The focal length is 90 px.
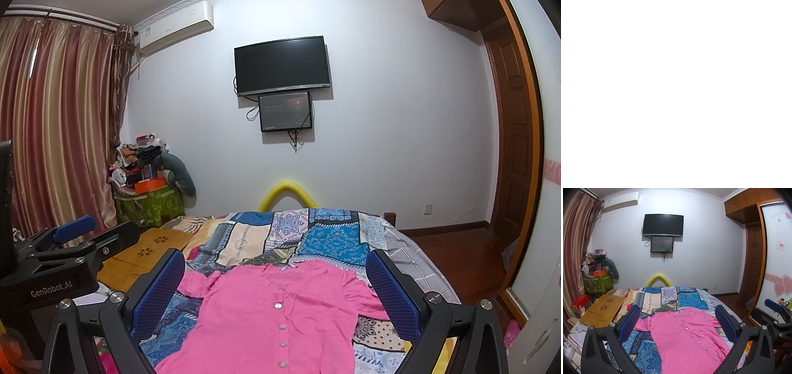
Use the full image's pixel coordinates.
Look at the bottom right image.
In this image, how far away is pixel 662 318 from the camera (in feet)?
1.650

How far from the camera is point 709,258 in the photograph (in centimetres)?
175.3

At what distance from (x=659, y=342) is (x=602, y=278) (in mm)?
1469

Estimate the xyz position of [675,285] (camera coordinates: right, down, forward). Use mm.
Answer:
(-41, 86, 1804)

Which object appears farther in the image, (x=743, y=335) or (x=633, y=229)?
(x=633, y=229)

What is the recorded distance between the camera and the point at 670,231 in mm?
1412

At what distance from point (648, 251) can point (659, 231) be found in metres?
0.403

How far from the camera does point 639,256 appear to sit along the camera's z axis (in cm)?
152.1

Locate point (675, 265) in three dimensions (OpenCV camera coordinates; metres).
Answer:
(-0.033, -0.283, 1.688)

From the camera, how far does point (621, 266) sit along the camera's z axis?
1.500 metres

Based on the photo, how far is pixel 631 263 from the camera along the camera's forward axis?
1.528 meters

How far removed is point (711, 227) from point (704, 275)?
107.1 centimetres

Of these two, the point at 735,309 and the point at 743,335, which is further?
the point at 735,309

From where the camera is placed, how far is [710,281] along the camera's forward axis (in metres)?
1.921

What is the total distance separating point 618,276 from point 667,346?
66.55 inches

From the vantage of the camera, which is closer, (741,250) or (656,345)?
(656,345)

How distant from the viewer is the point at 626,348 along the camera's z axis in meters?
0.277
